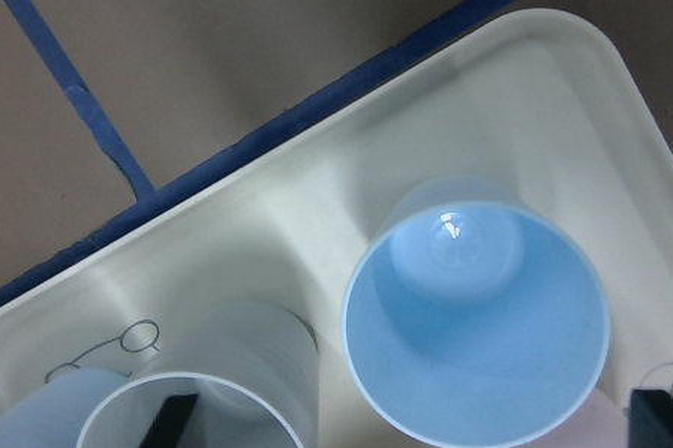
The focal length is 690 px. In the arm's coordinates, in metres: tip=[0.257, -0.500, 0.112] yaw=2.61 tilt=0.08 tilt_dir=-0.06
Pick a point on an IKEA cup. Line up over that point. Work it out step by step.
IKEA cup: at (249, 357)
Where the gripper would land: (411, 258)
Gap right in the picture ≈ -0.053 m
Gap up in the picture ≈ -0.016 m
Picture right, in the arm's axes = (cos(yaw), sin(yaw)) = (cos(2.61), sin(2.61)) = (-0.862, 0.507)
Picture up, in the arm's axes = (-sin(yaw), cos(yaw)) = (-0.507, -0.862)
Move = gap right × picture right + gap up × picture up = -0.053 × (-0.862, 0.507) + (-0.016) × (-0.507, -0.862) = (0.054, -0.013) m
New position = tip + move = (0.257, -0.500) + (0.054, -0.013) = (0.311, -0.513) m
Distance to move = √(0.054² + (-0.013)²) = 0.056 m
Already lined up (within 0.02 m)? 0.056 ≥ 0.02, so no
